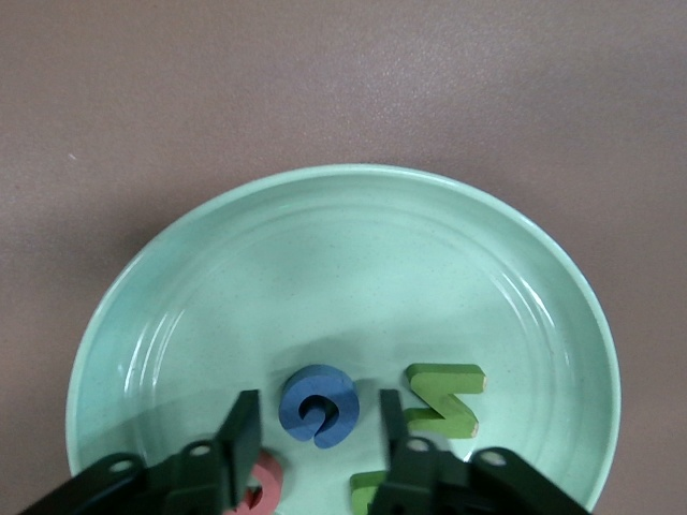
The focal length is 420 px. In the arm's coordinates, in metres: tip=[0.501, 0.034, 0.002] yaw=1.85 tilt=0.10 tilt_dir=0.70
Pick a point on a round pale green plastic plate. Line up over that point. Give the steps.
Round pale green plastic plate: pixel (368, 270)
Where the gripper would land: (318, 410)
Error right in the picture ~ 0.020 m
Error up in the picture ~ 0.055 m
Picture right, in the arm's axes = (cos(yaw), sin(yaw)) = (cos(1.85), sin(1.85)) = (-0.276, 0.961)
Picture up, in the arm's axes = (-sin(yaw), cos(yaw)) = (-0.961, -0.276)
Move = error right * picture right + error up * picture up = 0.020 * (-0.276, 0.961) + 0.055 * (-0.961, -0.276) = (-0.058, 0.004) m
New position = tip + move = (0.501, 0.034) + (-0.058, 0.004) = (0.443, 0.038) m
Distance to move = sqrt((-0.058)**2 + 0.004**2) = 0.058 m
Already lined up (within 0.02 m)? 0.058 >= 0.02, so no
